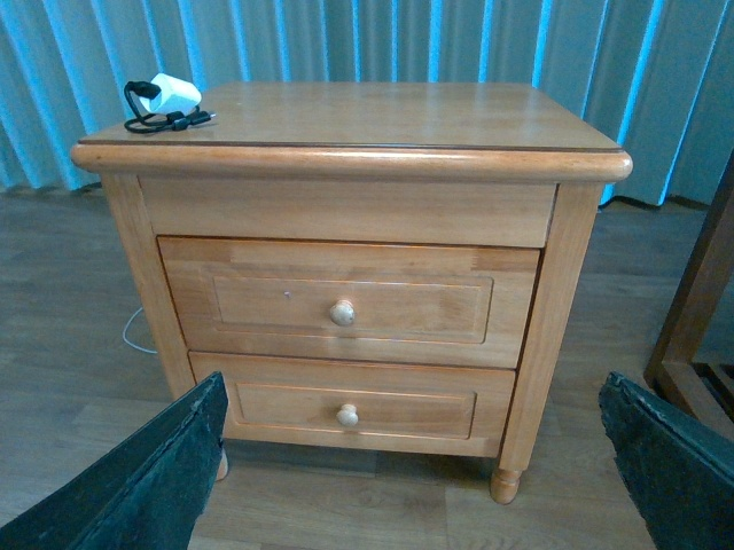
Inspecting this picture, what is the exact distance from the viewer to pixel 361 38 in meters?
1.34

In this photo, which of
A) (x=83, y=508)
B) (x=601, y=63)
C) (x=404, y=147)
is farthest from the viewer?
(x=601, y=63)

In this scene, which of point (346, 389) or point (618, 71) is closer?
point (346, 389)

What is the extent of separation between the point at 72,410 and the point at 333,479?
0.50m

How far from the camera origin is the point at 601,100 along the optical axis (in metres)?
1.47

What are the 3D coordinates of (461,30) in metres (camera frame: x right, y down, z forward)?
(0.274, -0.732, 1.322)

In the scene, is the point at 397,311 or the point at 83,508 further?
the point at 397,311

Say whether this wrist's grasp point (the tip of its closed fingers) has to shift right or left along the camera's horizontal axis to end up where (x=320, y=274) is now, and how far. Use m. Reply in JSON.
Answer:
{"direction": "left", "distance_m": 0.055}

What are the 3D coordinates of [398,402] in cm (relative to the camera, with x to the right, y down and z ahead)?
(3.7, 14.5, 54.2)

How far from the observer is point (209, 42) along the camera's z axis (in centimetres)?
137.6

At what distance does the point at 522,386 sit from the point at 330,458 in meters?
0.34

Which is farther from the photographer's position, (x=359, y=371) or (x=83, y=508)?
(x=359, y=371)

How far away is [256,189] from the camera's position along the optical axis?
41.0 centimetres

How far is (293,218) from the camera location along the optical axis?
423 millimetres

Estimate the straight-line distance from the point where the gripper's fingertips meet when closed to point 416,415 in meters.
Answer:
0.47

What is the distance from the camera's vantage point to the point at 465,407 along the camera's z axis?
21.15 inches

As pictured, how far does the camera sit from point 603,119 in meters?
1.49

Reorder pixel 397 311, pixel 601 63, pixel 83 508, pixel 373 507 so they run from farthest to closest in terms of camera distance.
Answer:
pixel 601 63, pixel 373 507, pixel 397 311, pixel 83 508

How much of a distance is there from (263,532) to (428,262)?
1.463 ft

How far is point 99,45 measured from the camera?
1422 millimetres

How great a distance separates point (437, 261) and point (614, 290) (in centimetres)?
89.1

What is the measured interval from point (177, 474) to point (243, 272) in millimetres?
399

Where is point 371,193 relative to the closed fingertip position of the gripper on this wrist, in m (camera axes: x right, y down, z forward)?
(-0.005, -0.100, 0.301)

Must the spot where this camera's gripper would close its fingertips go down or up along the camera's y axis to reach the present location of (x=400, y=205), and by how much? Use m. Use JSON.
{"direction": "up", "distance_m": 0.089}

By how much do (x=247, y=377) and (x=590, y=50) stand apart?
138.8cm

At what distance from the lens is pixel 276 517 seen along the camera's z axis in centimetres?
63.0

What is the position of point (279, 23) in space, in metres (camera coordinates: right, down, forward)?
(-0.259, -0.756, 1.329)
